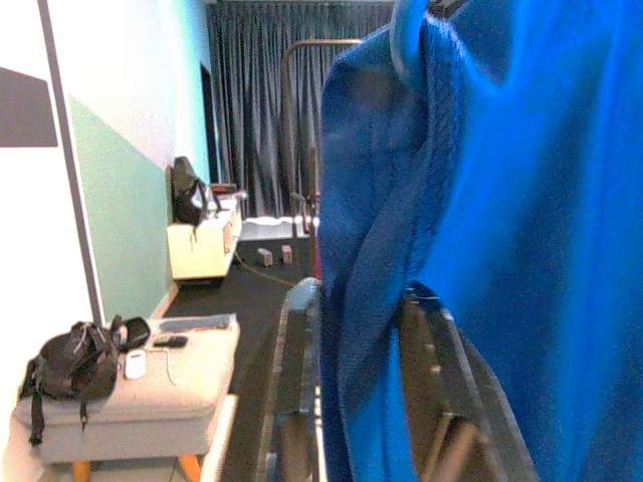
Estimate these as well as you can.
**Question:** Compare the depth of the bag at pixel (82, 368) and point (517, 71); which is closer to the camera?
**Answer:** Point (517, 71), it seems.

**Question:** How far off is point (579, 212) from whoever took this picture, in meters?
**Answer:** 0.108 m from the camera.

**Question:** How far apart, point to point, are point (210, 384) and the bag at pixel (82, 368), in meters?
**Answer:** 0.306 m or so.

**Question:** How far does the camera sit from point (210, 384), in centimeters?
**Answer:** Point (210, 384) sits about 107.0 cm away.

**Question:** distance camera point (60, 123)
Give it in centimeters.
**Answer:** 127.3 cm or so.

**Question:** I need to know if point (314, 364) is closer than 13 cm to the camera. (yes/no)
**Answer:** yes

